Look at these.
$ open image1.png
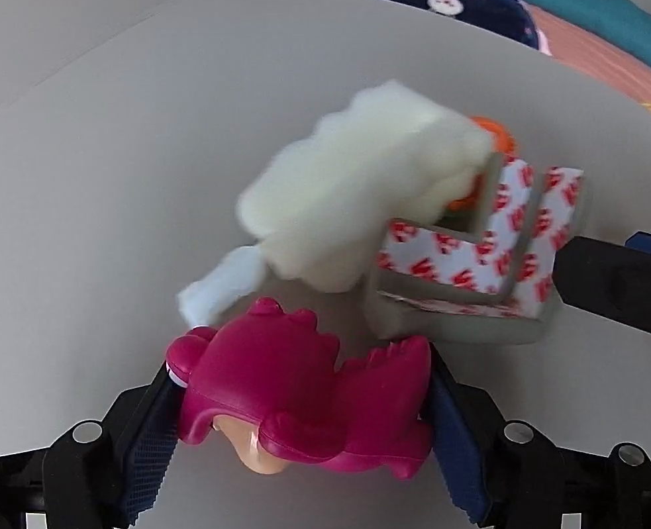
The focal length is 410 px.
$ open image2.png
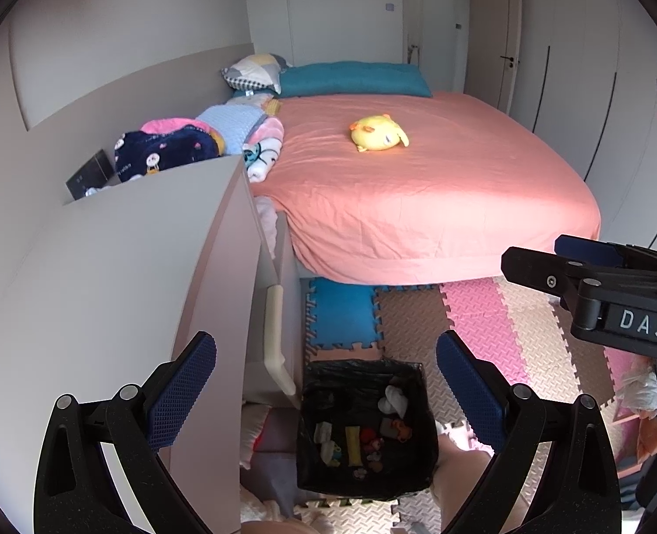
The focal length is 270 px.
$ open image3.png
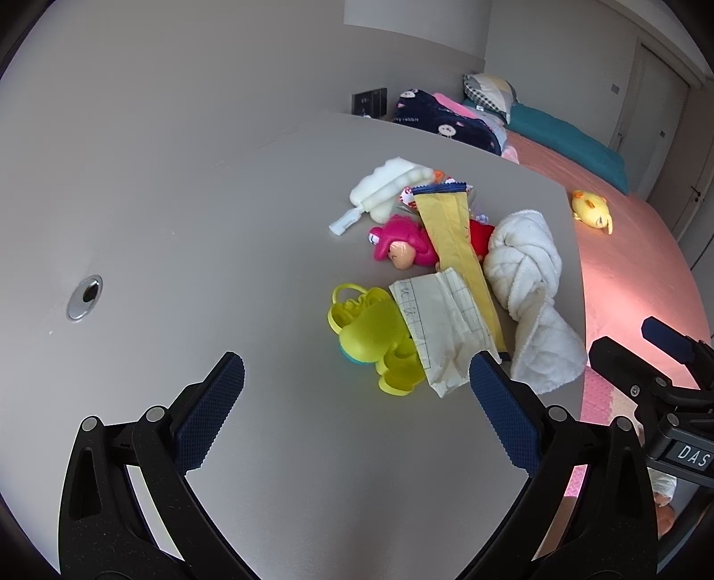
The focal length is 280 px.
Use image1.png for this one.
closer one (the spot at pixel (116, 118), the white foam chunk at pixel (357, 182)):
The white foam chunk at pixel (357, 182).
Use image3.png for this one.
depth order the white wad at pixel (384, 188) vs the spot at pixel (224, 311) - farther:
The white wad at pixel (384, 188).
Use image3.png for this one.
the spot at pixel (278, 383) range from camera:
16.2cm.
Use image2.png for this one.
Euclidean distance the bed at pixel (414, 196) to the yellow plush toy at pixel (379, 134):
29.7cm.
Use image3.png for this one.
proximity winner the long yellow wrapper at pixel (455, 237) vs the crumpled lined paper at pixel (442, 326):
The crumpled lined paper.
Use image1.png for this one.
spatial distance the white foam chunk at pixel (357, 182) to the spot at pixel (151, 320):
8.3cm.
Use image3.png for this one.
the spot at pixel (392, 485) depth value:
12.4cm.
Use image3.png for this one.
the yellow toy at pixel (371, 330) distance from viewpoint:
15.2cm.
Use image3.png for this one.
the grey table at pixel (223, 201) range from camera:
28.6cm.
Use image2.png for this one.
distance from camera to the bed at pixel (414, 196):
77.6cm.
